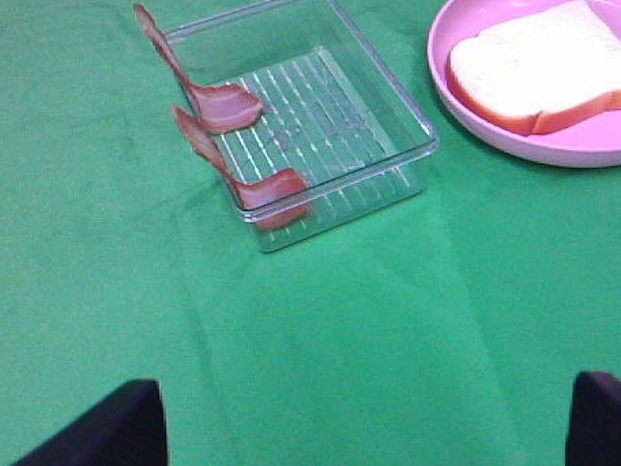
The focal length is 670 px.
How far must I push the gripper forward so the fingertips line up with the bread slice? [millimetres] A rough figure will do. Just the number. 385
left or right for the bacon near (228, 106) left
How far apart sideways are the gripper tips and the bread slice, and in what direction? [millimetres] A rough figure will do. 134 right
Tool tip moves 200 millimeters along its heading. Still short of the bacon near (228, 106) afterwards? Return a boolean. true
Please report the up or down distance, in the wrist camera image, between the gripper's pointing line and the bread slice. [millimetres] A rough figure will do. 19 up
